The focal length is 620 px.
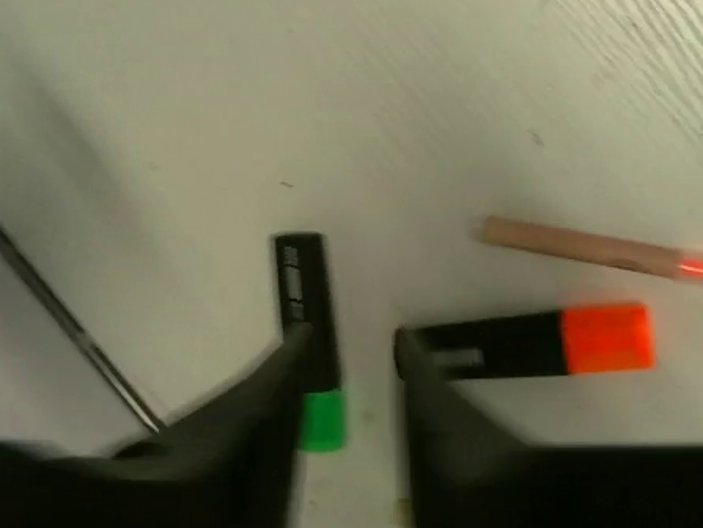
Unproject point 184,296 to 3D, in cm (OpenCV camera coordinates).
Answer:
(-8.3, 1.6, 31.2)

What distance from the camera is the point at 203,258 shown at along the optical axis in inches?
11.88

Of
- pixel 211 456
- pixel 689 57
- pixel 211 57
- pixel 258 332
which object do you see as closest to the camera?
pixel 211 456

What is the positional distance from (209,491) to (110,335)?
29.5 cm

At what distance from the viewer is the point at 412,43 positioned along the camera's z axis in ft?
0.791

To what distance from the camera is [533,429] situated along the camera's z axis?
0.270 metres

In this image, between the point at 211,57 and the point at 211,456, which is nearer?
the point at 211,456

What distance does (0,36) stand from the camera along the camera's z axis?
30.4 centimetres

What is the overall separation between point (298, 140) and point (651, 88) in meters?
0.142

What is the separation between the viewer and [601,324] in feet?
0.772

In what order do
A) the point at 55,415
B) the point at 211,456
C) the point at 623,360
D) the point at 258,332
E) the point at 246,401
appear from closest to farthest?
the point at 211,456 → the point at 246,401 → the point at 623,360 → the point at 258,332 → the point at 55,415

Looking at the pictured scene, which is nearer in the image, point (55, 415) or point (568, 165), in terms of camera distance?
point (568, 165)

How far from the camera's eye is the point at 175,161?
0.957 feet

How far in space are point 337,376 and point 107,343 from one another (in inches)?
5.33

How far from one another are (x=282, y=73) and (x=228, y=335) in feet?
0.425

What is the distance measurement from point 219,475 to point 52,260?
304mm

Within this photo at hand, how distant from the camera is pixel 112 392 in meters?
0.344

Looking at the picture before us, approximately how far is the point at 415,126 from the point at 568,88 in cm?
6.0

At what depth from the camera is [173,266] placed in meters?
0.309

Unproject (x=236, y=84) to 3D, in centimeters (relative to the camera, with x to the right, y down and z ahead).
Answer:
(-5.0, -7.8, 27.1)

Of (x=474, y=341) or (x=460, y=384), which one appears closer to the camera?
(x=474, y=341)

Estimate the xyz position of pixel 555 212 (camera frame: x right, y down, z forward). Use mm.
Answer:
(81, -20, 241)

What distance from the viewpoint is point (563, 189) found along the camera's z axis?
0.780ft
